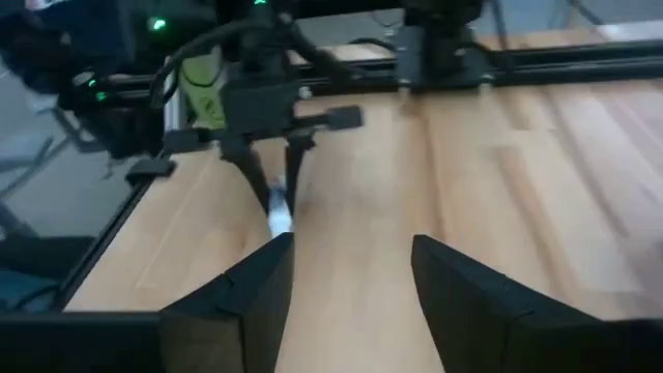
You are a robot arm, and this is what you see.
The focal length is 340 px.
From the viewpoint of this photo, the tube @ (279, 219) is 317 mm away.
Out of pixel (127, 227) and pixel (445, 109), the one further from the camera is pixel (445, 109).
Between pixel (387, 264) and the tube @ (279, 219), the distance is 108 mm.
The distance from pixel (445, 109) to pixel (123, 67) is 524 mm.
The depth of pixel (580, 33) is 522 mm.
